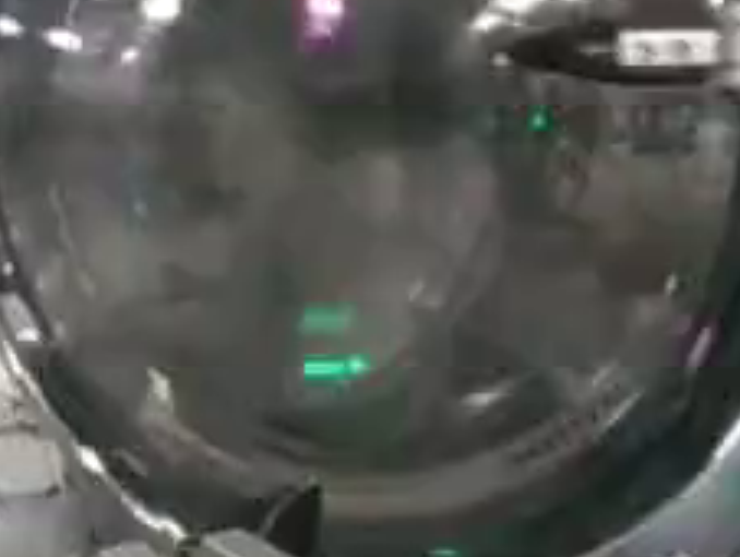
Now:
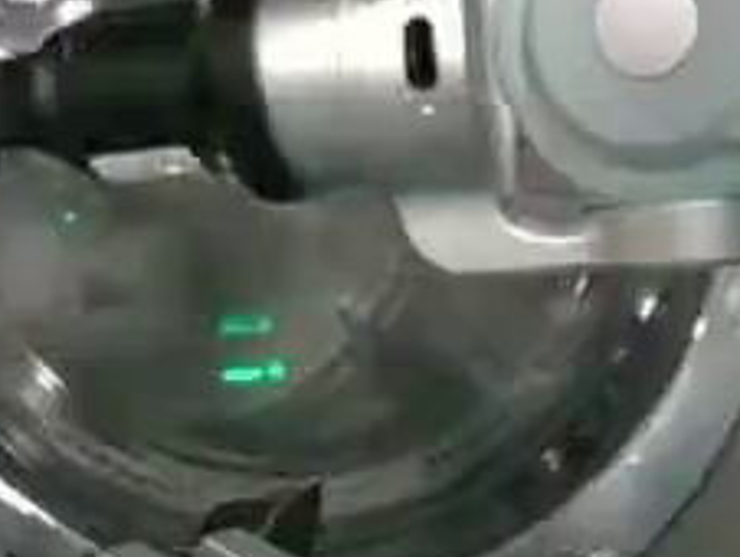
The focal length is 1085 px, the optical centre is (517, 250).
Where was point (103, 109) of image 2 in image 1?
moved
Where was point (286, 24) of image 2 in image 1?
moved
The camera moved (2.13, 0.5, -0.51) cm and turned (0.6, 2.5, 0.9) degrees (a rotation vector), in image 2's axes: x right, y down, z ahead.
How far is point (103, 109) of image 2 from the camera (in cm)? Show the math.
Match in image 1: it moved, so can't triangulate
Depth by eye ≈ 29.7 cm
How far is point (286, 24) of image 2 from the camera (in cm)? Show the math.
Match in image 1: it moved, so can't triangulate
Depth by eye ≈ 27.7 cm
